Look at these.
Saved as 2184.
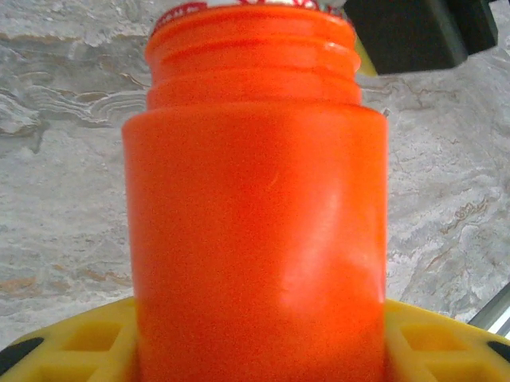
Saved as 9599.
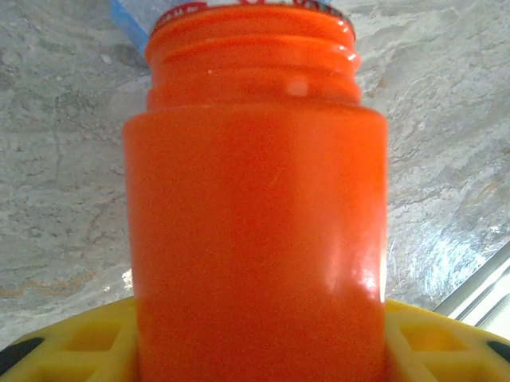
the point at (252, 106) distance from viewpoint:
5.0 cm.
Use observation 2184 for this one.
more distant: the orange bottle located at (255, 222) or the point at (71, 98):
The point at (71, 98).
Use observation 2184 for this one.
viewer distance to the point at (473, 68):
32.8 cm.
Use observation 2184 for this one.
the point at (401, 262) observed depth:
25.5 cm.
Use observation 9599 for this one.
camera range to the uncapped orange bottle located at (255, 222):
5.1 cm.
